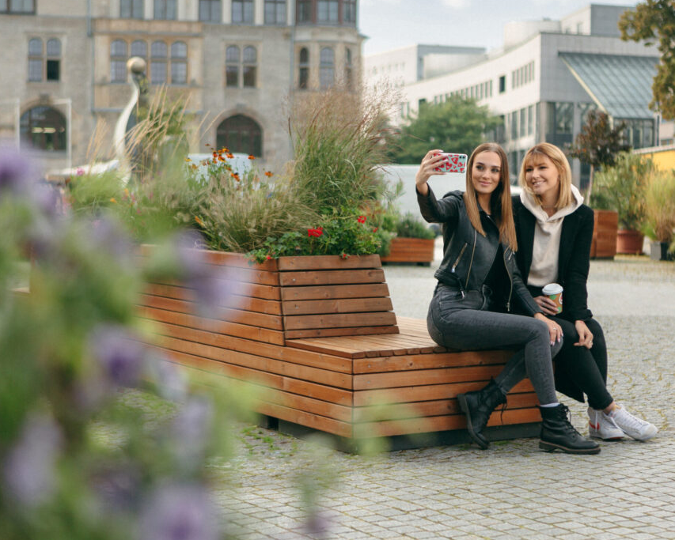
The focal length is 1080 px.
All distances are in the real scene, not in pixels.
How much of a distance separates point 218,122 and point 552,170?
54768mm

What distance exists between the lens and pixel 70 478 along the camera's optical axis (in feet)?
3.43

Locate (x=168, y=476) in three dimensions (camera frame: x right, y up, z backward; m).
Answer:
(-0.18, -0.22, -1.15)

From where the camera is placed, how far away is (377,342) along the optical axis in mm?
5901

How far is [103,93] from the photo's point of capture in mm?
56510

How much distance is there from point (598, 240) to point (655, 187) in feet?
7.24

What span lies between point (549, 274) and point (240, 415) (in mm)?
5125

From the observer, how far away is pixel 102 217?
1480 mm

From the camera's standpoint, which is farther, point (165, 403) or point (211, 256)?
point (211, 256)

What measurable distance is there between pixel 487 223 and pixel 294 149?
147 centimetres

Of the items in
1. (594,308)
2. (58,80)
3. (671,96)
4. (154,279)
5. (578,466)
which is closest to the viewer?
(154,279)

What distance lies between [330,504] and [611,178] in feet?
85.8

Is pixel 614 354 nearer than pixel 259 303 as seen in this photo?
No

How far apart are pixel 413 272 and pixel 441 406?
16.0 meters

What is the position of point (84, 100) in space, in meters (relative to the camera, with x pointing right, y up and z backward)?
(-13.27, 8.88, -56.72)

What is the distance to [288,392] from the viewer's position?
5926 mm

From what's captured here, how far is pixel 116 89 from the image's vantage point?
56.5m

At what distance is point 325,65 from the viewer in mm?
58561

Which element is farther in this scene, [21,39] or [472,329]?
[21,39]

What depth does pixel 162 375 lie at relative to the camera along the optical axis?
128cm

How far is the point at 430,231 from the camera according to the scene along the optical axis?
78.8 feet

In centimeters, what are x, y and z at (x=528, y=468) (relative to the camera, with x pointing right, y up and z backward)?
(93, -97, -529)

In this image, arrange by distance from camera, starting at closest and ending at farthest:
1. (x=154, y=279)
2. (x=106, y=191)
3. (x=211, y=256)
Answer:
(x=154, y=279)
(x=211, y=256)
(x=106, y=191)
